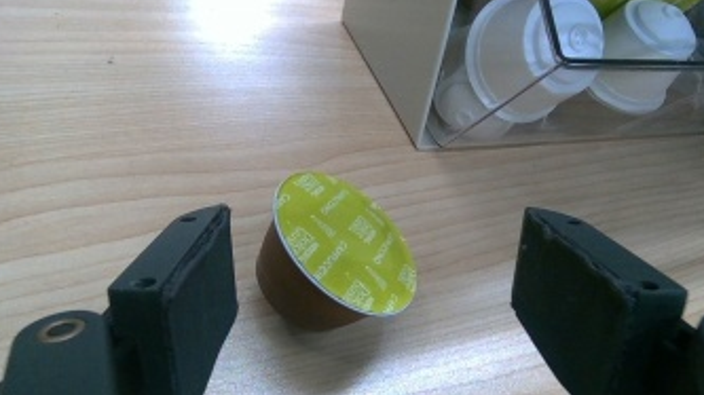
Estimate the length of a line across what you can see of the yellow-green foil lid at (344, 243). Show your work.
Physical size ≈ 5.2 cm
Opposite edges: (284, 182), (406, 305)
Apparent size = sqrt((406 - 284)^2 + (305 - 182)^2) = 173 px
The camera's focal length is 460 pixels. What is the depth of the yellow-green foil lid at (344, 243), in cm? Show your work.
Distance from the camera = focal length * physical size / apparent size = 460 * 5.2 / 173 = 13.8 cm
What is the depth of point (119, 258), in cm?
16.0
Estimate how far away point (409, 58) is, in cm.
22.5
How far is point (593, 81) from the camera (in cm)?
17.9
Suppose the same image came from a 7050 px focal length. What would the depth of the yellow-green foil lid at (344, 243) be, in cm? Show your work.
Distance from the camera = focal length * physical size / apparent size = 7050 * 5.2 / 173 = 211.9 cm
